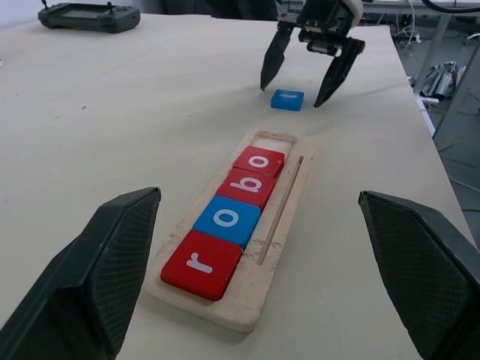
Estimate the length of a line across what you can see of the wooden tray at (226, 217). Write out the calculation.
Real size ≈ 6.1 cm
Opposite edges: (193, 205), (285, 241)
Size in the image = √((285 - 193)² + (241 - 205)²) = 99 px
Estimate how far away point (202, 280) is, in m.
0.137
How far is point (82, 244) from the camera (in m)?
0.063
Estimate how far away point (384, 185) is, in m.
0.215
